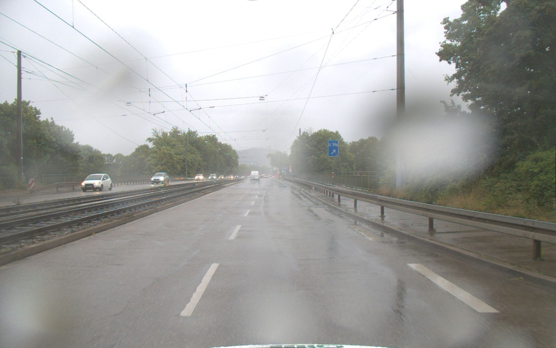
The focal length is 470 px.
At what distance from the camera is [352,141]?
27496 millimetres

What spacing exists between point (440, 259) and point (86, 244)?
7033mm

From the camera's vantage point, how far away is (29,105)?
164 ft

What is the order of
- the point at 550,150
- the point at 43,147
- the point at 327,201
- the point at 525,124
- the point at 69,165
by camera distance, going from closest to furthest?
the point at 550,150, the point at 525,124, the point at 327,201, the point at 43,147, the point at 69,165

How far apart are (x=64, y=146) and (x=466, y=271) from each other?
54.1m

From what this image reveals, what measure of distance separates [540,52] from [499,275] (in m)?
12.4

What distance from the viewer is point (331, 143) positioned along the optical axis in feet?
90.9

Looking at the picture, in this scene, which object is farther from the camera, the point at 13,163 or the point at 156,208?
the point at 13,163

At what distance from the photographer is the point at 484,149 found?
23.0 m

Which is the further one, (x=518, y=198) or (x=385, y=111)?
(x=385, y=111)

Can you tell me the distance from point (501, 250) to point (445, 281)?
2.54 meters

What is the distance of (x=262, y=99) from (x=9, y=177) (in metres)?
24.1

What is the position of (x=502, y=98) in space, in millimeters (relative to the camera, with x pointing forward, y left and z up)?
(16528, -7787, 2441)

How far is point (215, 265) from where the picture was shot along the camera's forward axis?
300 inches

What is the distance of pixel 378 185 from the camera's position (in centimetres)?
3065

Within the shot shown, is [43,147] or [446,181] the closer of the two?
[446,181]

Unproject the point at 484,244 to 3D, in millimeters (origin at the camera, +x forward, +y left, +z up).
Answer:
(9519, -4112, -1418)

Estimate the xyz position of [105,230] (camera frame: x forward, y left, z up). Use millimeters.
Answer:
(11939, 4519, -1453)

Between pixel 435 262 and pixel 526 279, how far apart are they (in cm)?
152

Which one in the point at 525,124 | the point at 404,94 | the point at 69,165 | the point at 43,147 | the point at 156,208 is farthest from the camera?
the point at 69,165

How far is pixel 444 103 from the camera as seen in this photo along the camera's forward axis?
2529 centimetres

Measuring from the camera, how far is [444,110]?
25.6m

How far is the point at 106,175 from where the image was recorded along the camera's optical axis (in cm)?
4364
